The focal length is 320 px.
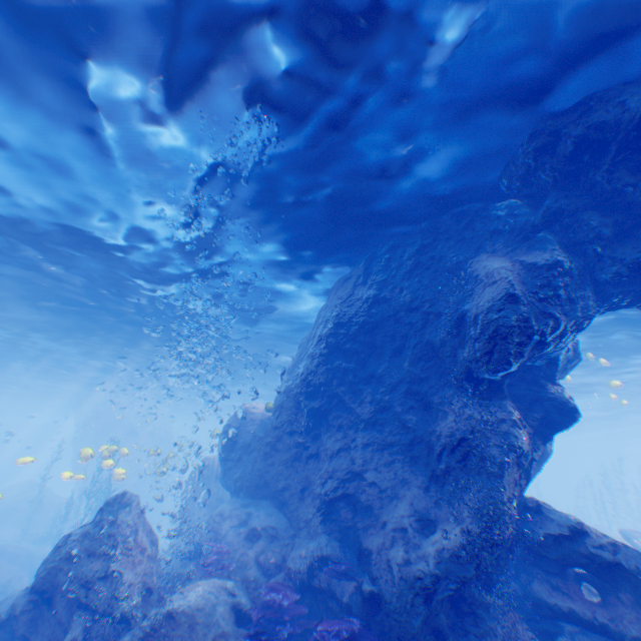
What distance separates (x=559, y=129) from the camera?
21.6 feet

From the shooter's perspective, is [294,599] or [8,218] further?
[8,218]

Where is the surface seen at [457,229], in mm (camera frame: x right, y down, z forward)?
(3876, -2570, 9086)

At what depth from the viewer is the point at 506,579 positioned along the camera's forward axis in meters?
8.28

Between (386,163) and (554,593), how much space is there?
1028cm

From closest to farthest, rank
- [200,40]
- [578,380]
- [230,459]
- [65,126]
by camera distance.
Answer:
[200,40] → [65,126] → [230,459] → [578,380]

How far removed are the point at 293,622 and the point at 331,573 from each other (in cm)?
127

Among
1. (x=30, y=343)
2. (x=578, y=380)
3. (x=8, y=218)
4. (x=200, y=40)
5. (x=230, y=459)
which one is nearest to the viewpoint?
(x=200, y=40)

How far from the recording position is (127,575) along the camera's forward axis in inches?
310

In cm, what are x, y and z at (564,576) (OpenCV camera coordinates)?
(536, 562, 704)

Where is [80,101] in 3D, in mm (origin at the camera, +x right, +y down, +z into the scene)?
(-4993, -4556, 6672)

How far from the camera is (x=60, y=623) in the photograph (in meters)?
7.51

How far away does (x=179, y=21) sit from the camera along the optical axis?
5.40 meters

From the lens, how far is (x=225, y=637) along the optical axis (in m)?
6.92

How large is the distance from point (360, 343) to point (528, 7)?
26.7 feet

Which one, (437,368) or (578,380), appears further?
(578,380)

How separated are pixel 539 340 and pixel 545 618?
245 inches

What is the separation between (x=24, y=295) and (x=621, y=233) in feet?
71.3

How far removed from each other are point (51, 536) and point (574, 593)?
111 feet

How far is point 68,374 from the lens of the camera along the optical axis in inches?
1111

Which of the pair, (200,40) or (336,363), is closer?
(200,40)

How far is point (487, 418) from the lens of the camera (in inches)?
298

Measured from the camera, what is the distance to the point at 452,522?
6.88 m
